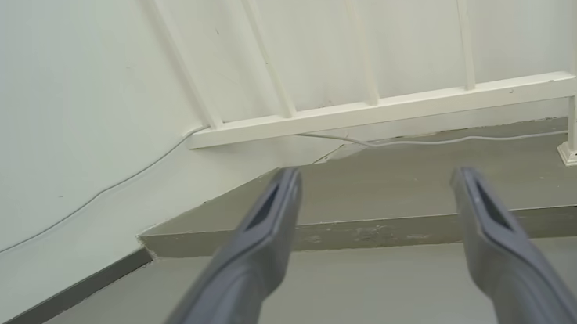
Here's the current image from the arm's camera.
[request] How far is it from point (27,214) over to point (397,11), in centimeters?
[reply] 89.7 centimetres
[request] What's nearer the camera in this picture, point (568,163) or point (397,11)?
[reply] point (568,163)
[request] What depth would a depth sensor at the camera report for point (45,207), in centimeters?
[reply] 90.6 centimetres
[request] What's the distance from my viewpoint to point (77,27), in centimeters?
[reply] 81.5 centimetres
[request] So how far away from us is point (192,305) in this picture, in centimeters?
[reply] 7.2 centimetres
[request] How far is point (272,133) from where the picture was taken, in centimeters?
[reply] 87.5 centimetres
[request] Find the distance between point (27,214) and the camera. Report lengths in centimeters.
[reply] 89.8 centimetres
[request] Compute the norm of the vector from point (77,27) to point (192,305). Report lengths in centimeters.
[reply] 88.6 centimetres
